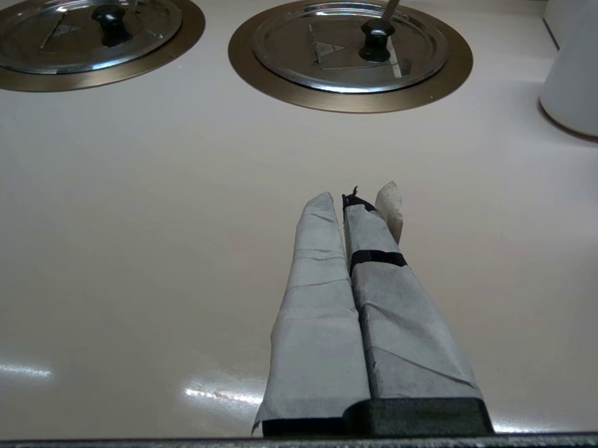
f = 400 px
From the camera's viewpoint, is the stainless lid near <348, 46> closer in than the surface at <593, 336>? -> no
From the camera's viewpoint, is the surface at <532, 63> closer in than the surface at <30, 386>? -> no
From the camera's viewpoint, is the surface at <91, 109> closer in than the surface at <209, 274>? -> no
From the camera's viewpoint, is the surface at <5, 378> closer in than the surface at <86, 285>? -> yes
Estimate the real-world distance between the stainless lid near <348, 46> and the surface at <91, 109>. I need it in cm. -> around 32.6 cm
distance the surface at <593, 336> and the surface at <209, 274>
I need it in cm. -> around 27.5 cm
